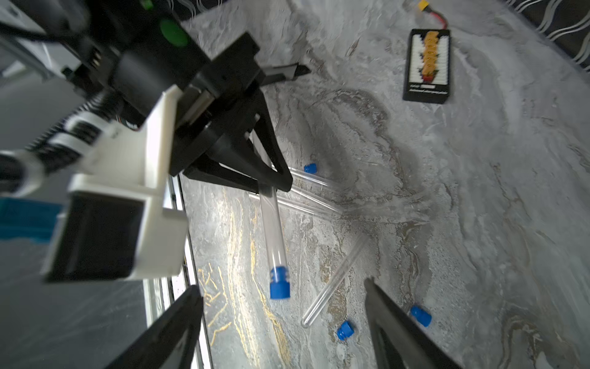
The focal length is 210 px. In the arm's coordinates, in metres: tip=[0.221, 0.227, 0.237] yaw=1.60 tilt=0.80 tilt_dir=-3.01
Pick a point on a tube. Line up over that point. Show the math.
Tube: pixel (320, 301)
Where the gripper would land: (301, 270)
Error right in the image ≈ 0.027 m
Error up in the image ≈ -0.038 m
Image right, in the arm's axes = (cos(yaw), sin(yaw)) = (cos(1.60), sin(1.60)) = (-0.029, 1.000)
Image up, in the arm's axes = (-sin(yaw), cos(yaw)) = (-1.000, -0.029)
Move = error right × image right + error up × image up = 0.027 × (-0.029, 1.000) + (-0.038) × (-1.000, -0.029) = (0.037, 0.028) m
Goal = tip + move = (0.221, 0.227) + (0.037, 0.028) = (0.258, 0.255) m
Distance to move = √(0.037² + 0.028²) = 0.046 m
Already lined up (within 0.02 m)? 0.046 ≥ 0.02, so no
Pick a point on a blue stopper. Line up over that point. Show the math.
Blue stopper: pixel (422, 317)
Where the gripper would land: (301, 270)
Error right in the image ≈ 0.155 m
Error up in the image ≈ -0.048 m
Image right, in the arm's axes = (cos(yaw), sin(yaw)) = (cos(1.60), sin(1.60)) = (-0.029, 1.000)
Image up, in the arm's axes = (-sin(yaw), cos(yaw)) = (-1.000, -0.029)
Move = error right × image right + error up × image up = 0.155 × (-0.029, 1.000) + (-0.048) × (-1.000, -0.029) = (0.044, 0.156) m
Goal = tip + move = (0.221, 0.227) + (0.044, 0.156) = (0.265, 0.383) m
Distance to move = √(0.044² + 0.156²) = 0.162 m
Already lined up (within 0.02 m)? 0.162 ≥ 0.02, so no
